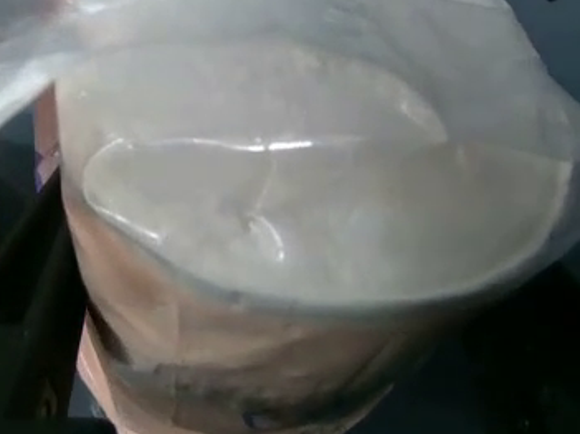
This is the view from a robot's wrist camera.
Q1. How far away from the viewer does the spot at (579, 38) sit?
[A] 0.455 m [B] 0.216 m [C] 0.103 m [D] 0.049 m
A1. B

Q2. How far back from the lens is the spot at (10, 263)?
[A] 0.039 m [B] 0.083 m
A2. B

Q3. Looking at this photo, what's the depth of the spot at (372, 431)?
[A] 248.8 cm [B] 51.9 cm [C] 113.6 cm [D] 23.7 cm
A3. D

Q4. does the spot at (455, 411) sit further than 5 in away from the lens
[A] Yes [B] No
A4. A

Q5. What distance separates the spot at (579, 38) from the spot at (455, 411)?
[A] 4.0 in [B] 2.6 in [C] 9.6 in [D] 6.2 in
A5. D

